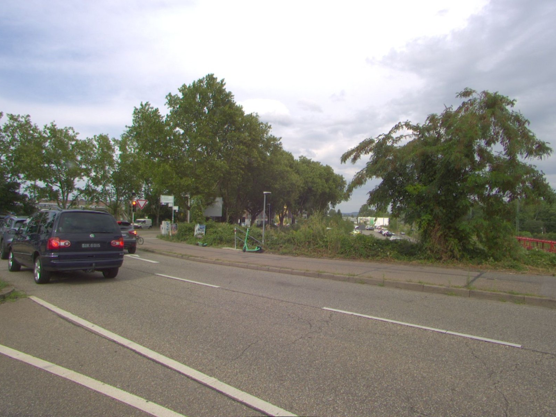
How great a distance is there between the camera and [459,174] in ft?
37.1

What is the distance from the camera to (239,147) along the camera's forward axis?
151 feet

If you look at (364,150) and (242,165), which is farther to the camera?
(242,165)

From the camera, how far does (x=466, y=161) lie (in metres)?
9.70

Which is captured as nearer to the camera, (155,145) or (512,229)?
(512,229)

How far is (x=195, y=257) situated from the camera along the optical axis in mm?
14591

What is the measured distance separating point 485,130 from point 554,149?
2.47 meters

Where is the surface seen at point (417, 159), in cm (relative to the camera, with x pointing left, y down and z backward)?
(-419, -142, -1026)

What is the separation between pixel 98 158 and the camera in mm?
55190

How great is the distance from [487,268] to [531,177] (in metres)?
3.26

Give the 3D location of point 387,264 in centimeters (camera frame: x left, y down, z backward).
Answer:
(-387, 192, -1197)

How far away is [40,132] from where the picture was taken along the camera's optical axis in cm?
5000

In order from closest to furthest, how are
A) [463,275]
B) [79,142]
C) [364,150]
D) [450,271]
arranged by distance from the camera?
[463,275]
[450,271]
[364,150]
[79,142]

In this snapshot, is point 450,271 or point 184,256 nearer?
point 450,271

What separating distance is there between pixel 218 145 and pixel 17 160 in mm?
25960

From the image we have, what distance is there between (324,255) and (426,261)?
4057 millimetres

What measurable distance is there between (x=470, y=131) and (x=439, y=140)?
3578 mm

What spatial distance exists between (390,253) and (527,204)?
15.0ft

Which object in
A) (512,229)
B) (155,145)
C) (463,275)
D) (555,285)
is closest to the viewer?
(555,285)

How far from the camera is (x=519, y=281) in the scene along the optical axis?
28.0ft

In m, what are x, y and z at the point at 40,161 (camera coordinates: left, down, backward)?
(30.21, -5.72, -43.75)

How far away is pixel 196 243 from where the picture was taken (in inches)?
848

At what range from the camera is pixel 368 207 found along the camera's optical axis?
13624 millimetres
